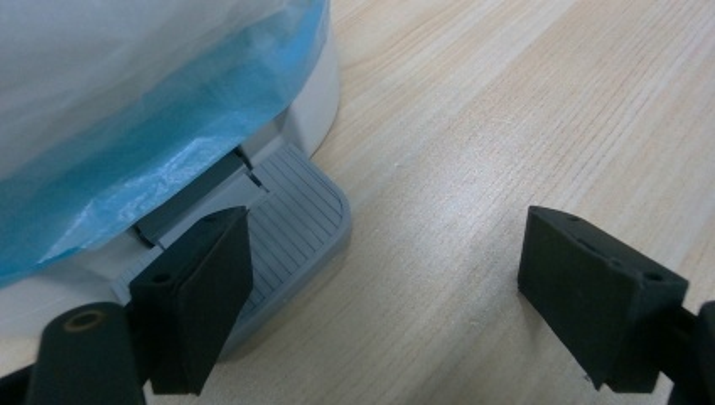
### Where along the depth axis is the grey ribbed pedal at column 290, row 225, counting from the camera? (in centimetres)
~11.4cm.

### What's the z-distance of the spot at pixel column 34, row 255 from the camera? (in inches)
~3.2in.

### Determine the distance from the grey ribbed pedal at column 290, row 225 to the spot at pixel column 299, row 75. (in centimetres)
~4.5cm.

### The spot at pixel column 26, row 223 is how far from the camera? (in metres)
~0.077m.

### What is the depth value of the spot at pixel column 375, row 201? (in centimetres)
~12.9cm.

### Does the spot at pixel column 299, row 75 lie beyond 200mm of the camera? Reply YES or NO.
NO.

